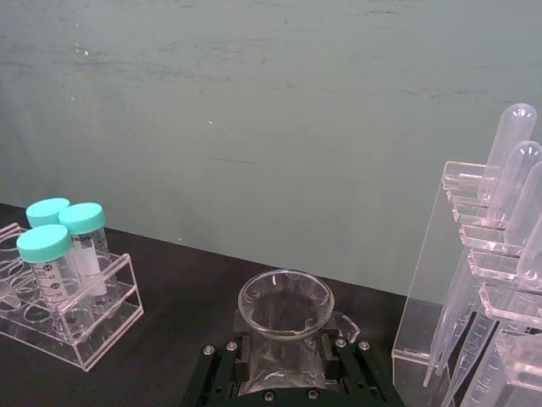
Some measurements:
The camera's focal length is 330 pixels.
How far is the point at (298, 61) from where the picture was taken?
Its depth is about 0.630 metres.
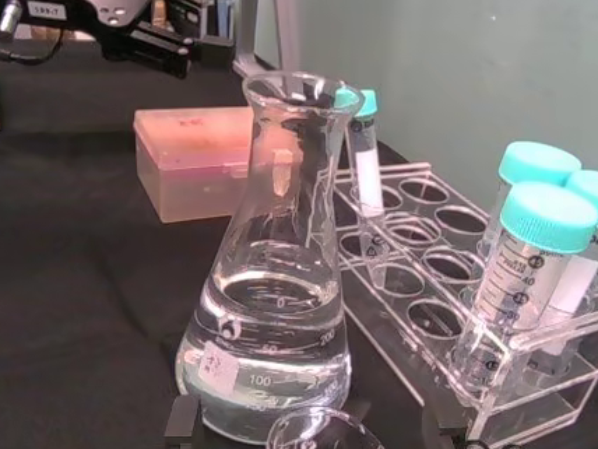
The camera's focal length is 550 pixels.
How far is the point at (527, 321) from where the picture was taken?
Its depth is about 0.229 metres.
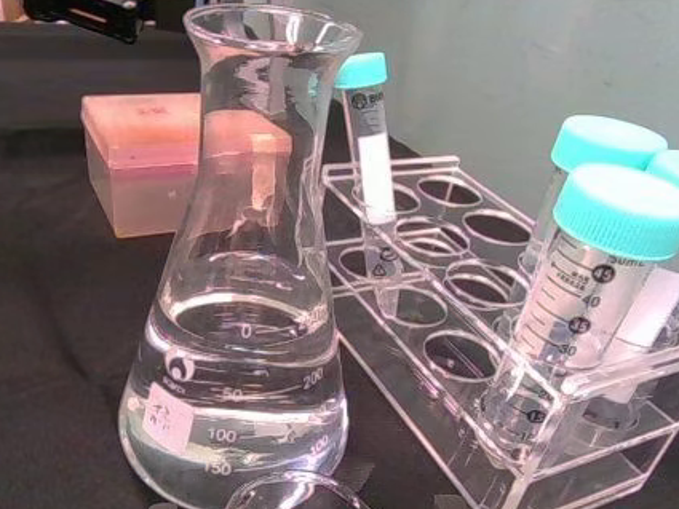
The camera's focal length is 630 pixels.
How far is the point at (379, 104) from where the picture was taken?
Its depth is about 0.268 metres.
